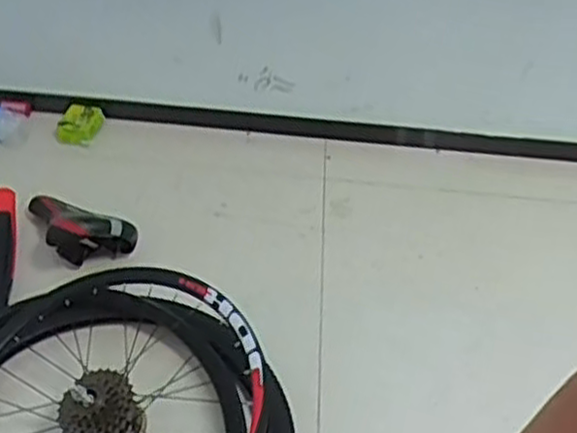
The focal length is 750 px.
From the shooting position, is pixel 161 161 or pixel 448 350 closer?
pixel 448 350

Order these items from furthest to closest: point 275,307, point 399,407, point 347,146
point 347,146
point 275,307
point 399,407

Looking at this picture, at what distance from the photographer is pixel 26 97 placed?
5.164ft

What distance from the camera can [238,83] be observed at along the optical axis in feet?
5.072

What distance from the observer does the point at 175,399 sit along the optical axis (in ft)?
3.356

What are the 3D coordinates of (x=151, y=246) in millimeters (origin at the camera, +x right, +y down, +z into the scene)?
(-276, 60, 1503)

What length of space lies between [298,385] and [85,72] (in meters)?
0.837

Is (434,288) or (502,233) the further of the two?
(502,233)

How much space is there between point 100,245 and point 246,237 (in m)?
0.275

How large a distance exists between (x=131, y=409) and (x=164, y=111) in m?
0.603

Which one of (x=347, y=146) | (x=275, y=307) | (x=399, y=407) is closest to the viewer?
(x=399, y=407)

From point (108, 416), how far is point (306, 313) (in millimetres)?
434

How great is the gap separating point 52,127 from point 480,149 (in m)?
0.880

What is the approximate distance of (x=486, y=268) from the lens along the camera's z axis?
1467 millimetres

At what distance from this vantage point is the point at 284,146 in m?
1.461

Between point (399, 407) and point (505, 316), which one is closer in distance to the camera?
point (399, 407)

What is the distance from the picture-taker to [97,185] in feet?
4.921

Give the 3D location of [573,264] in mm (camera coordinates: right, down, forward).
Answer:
(572, 96, 1522)

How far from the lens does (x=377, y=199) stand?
1.486 m

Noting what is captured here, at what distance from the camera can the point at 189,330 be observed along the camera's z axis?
45.82 inches

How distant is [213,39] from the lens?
54.90 inches

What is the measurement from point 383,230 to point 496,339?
0.282 m

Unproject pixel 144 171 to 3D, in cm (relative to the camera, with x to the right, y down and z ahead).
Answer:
(-28.4, -8.9, 146.3)
